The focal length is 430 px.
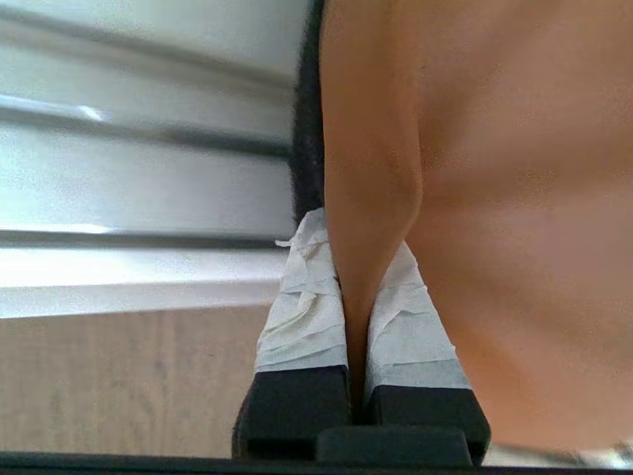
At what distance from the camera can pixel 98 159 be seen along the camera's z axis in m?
0.24

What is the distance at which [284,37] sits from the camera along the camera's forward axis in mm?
252

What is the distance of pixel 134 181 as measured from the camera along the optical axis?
240 millimetres

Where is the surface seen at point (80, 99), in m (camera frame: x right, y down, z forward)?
(-0.127, -0.074, 0.225)

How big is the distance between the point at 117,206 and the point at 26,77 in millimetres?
77

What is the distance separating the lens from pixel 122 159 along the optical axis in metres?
0.24

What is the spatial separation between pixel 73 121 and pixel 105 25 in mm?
53

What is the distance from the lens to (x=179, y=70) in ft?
0.80

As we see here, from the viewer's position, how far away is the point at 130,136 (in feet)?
0.79

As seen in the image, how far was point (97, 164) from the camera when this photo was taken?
235mm

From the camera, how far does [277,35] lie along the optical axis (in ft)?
0.82

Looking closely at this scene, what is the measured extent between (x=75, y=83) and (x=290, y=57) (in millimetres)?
121

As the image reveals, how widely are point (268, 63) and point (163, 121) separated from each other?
0.237 feet

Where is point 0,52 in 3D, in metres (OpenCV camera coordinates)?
(-0.153, -0.090, 0.201)

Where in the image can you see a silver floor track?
(78,185)
